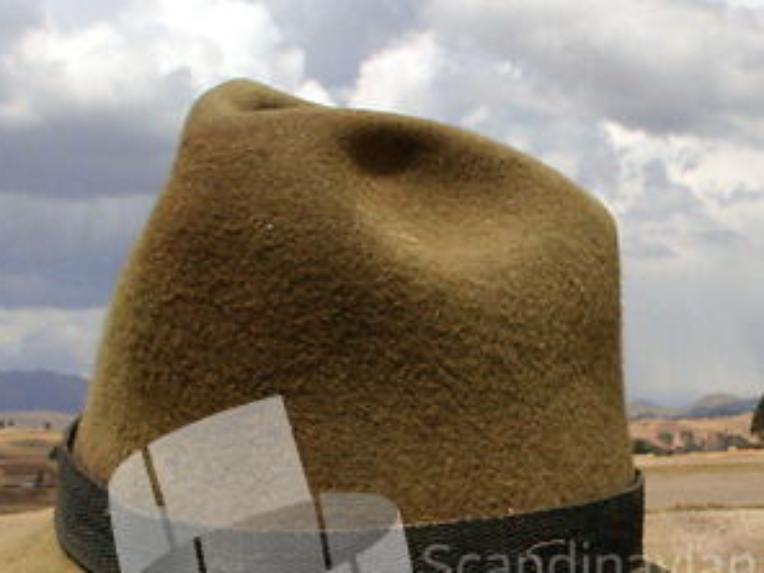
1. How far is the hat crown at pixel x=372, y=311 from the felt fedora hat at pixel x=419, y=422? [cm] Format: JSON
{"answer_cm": 4.0}
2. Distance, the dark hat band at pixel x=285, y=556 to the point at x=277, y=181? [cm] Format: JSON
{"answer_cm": 12.7}
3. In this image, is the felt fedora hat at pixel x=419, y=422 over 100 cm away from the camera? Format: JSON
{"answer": false}
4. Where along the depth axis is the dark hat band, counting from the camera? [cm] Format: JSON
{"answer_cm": 63.1}
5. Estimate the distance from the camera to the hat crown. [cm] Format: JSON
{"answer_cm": 64.1}
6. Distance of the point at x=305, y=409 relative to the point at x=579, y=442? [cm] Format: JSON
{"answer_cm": 10.4}
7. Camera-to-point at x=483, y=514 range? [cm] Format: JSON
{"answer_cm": 65.2}
